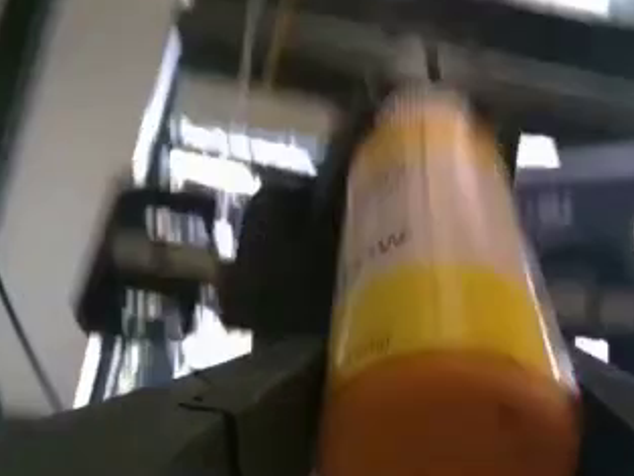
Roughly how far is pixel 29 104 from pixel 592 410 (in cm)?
55.2

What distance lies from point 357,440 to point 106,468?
0.038 m

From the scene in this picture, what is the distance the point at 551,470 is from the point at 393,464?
21 mm

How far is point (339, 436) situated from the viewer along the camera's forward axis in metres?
0.087

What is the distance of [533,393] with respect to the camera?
0.268ft

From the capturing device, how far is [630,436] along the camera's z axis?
0.069m

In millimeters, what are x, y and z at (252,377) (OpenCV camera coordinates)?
(-8, 18, 86)

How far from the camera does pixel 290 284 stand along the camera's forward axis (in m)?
0.194

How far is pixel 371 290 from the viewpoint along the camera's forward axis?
10.0 centimetres

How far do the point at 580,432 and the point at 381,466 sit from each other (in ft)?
0.087

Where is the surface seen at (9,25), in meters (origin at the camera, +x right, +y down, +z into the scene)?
(-0.241, -0.167, 0.539)

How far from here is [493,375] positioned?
0.267ft

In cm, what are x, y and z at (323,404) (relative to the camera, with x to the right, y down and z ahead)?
(0.1, 2.3, 9.1)

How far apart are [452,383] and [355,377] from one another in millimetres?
13

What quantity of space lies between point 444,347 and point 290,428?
0.071 ft

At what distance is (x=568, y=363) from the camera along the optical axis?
89 mm

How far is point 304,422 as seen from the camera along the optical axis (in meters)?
0.085

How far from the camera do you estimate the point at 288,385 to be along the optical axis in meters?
0.087
